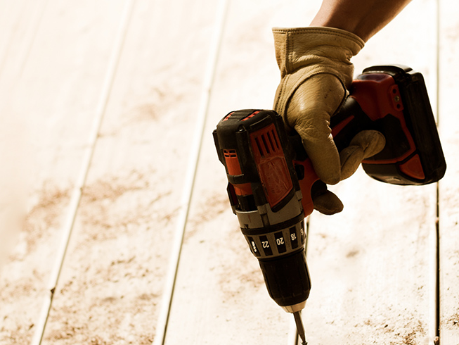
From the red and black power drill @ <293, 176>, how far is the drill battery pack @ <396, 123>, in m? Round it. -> about 0.15 m
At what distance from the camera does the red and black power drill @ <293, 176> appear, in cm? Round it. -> about 83 cm
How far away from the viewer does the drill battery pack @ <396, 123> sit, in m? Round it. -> about 0.92 m
